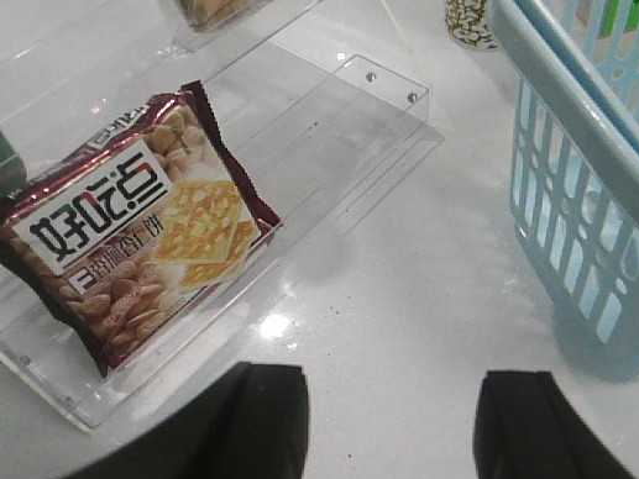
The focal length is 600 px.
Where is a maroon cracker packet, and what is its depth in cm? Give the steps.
Pixel: (150, 216)
Edges: (39, 296), (236, 161)
Size in the image = √((236 − 39)² + (296 − 161)²) = 239 px
True size ≈ 13.7 cm
Depth = focal length × true size ÷ size in the image = 600 × 13.7 ÷ 239 = 34.4 cm
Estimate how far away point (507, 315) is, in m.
0.41
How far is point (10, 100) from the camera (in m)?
0.53
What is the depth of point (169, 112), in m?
0.34
